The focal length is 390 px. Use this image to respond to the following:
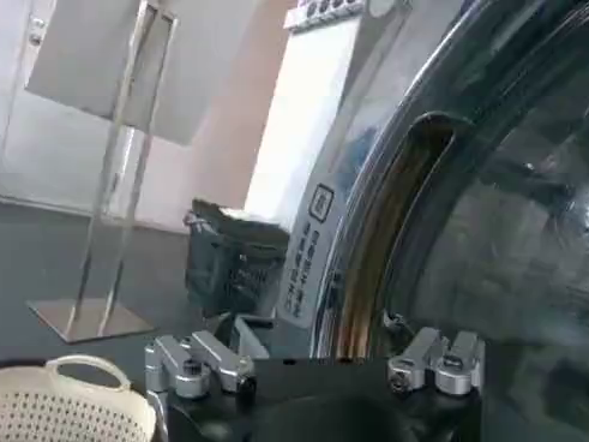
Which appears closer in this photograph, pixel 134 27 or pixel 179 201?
pixel 134 27

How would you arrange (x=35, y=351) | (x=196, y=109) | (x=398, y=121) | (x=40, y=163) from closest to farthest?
(x=398, y=121)
(x=35, y=351)
(x=196, y=109)
(x=40, y=163)

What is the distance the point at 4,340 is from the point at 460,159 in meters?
1.24

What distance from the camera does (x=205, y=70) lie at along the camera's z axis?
1.42 m

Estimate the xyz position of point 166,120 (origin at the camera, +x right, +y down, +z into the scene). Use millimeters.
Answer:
(-467, -363, 1420)

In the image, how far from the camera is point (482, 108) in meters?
0.20

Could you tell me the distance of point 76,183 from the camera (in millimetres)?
2766

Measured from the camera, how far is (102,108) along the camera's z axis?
1.23m

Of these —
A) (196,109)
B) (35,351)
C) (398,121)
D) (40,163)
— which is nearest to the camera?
(398,121)

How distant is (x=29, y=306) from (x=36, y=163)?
1742 mm

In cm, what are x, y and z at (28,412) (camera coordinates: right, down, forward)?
(-41.1, 29.5, 58.8)

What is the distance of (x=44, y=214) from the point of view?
2541 mm

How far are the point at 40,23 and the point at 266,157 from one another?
186.4 centimetres

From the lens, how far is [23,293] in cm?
133.5

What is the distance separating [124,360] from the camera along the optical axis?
3.582 feet

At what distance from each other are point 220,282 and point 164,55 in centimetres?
81.4

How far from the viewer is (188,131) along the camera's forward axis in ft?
4.96

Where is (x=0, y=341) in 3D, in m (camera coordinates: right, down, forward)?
(-0.784, 0.321, 1.017)

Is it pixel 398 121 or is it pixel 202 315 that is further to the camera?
pixel 202 315

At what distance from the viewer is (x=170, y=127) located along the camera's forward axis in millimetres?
1447

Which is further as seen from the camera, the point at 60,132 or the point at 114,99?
the point at 60,132

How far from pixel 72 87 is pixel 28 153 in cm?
181.8

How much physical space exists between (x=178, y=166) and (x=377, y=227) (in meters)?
2.97
